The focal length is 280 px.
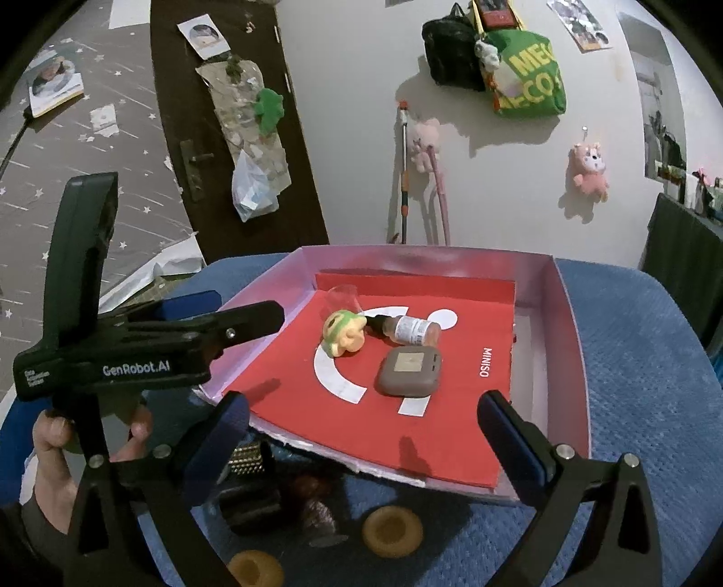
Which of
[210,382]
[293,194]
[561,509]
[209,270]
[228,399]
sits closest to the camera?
[561,509]

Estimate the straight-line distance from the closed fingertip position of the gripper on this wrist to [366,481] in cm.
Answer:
8.6

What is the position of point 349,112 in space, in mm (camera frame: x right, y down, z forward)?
(-62, -1011, 1127)

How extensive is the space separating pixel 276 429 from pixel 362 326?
0.124 m

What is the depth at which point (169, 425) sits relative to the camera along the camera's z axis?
0.748 ft

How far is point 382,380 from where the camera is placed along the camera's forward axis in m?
0.220

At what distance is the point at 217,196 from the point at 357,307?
3.213 feet

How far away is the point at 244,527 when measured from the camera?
122 mm

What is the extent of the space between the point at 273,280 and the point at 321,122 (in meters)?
1.334

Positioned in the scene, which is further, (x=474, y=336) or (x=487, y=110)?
(x=487, y=110)

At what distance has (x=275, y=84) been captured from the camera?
101.9 cm

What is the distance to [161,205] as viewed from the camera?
70.2 cm

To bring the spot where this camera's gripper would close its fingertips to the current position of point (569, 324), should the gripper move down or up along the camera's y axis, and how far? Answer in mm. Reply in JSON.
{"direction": "up", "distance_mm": 28}

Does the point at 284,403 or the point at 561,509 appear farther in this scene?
the point at 284,403

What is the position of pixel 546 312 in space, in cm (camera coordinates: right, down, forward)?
(18.3, -0.1, 23.3)

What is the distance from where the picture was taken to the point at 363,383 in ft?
0.790

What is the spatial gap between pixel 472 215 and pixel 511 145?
403 mm

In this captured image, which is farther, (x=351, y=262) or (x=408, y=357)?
(x=351, y=262)

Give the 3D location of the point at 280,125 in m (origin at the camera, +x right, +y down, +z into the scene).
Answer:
(-0.421, -0.967, 1.139)

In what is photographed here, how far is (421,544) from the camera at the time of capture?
0.393ft

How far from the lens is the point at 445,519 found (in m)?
0.130

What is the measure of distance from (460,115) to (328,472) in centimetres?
131.5

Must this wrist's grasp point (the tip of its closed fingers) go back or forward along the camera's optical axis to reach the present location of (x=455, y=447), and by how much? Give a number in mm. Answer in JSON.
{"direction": "forward", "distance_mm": 39}

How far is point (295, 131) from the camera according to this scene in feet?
4.054

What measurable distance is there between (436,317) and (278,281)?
7.70 inches

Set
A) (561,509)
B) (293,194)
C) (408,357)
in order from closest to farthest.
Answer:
(561,509) < (408,357) < (293,194)

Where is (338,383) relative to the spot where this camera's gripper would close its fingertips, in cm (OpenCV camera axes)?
(-2.3, 2.7, 11.6)
